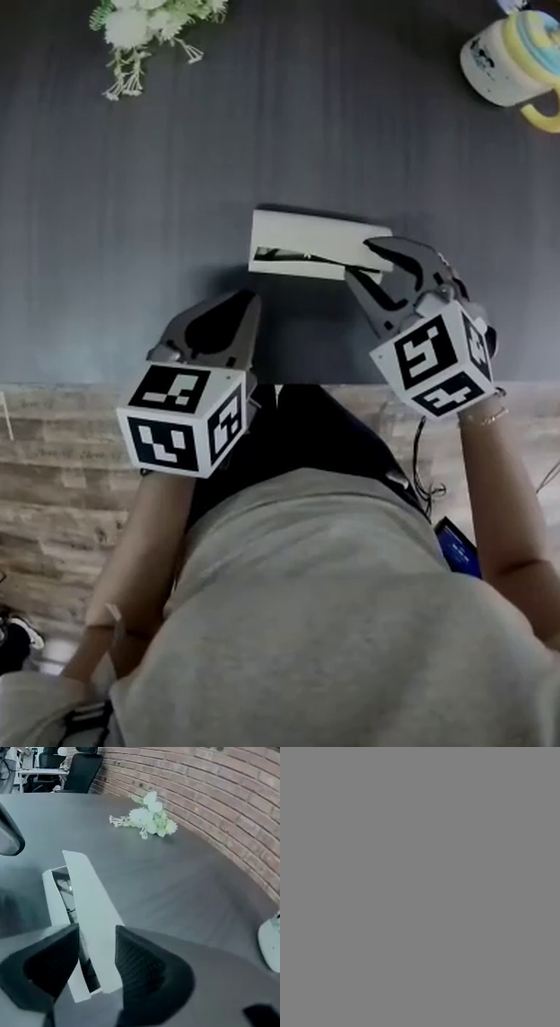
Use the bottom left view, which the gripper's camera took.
Question: Say the depth of the surface at 147,758.
Answer: The camera is 0.71 m from the surface at 147,758.

Question: Estimate the distance from the camera to the surface at 49,771.
Answer: 1.06 m from the camera.

Question: Camera distance of the surface at 197,830?
Answer: That's 0.73 m.

Question: Say whether the surface at 75,759 sits closer to the lens than the surface at 169,856 does.
Answer: nope

Question: Tell me if the surface at 87,789 is nearer to the camera than 0.6 m.
Answer: nope

Question: Depth to the surface at 108,774, please.
Answer: Roughly 0.98 m.

